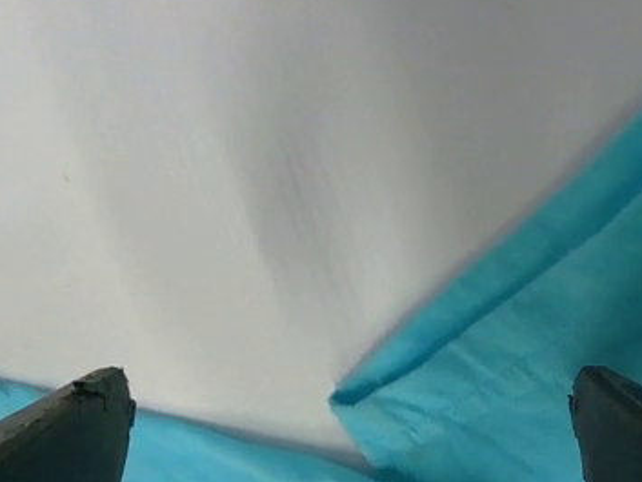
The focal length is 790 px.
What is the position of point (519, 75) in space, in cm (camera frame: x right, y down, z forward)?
(3.7, -3.1, 14.5)

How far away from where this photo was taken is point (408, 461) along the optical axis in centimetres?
19.4

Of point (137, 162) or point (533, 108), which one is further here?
point (137, 162)

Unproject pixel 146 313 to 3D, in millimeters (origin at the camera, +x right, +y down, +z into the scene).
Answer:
(-52, 21, 235)

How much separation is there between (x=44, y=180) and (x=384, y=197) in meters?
0.121

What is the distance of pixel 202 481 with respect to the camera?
0.811 feet

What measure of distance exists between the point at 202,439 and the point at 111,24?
12.2 cm

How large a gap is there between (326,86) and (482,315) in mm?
60

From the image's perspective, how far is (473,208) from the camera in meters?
0.159

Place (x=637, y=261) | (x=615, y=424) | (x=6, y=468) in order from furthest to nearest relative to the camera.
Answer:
(x=637, y=261) > (x=615, y=424) > (x=6, y=468)

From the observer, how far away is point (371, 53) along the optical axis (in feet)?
0.531

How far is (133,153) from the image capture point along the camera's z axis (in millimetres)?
215

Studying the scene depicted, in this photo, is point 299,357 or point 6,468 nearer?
point 6,468

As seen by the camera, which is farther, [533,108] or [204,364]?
[204,364]

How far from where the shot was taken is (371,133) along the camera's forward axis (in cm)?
16.8

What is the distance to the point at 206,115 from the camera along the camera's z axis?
0.195 meters

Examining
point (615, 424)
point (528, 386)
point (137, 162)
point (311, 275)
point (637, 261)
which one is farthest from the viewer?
point (137, 162)

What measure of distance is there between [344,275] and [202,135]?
50 mm

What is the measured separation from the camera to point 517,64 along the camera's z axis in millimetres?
144

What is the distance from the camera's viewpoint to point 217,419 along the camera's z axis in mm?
233

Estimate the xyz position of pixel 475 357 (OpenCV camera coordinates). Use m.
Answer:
(0.034, 0.025, 0.171)

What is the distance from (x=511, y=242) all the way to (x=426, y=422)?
5.3cm

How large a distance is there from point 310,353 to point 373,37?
0.270 ft
